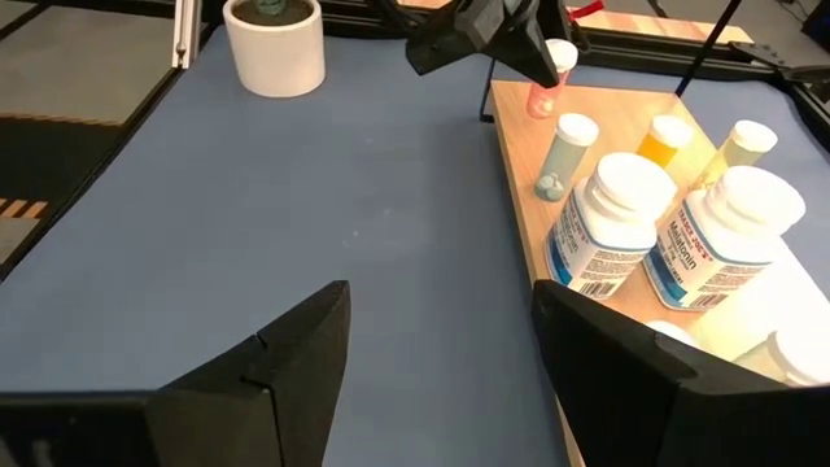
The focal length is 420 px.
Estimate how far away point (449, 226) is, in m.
0.350
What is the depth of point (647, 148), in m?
0.295
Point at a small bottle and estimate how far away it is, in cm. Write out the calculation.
Pixel: (577, 130)
Edges: (551, 201), (582, 115)
Apparent size = √((582 - 551)² + (201 - 115)²) = 91 px
Actual size ≈ 6.3 cm
Depth = focal length × actual size / apparent size = 420 × 6.3 / 91 = 29.1 cm
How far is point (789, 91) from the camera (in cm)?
52.5
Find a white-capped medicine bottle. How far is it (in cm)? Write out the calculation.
Pixel: (603, 232)
Edges: (566, 202), (653, 246)
Apparent size = √((653 - 566)² + (246 - 202)²) = 97 px
Actual size ≈ 5.0 cm
Depth = focal length × actual size / apparent size = 420 × 5.0 / 97 = 21.6 cm
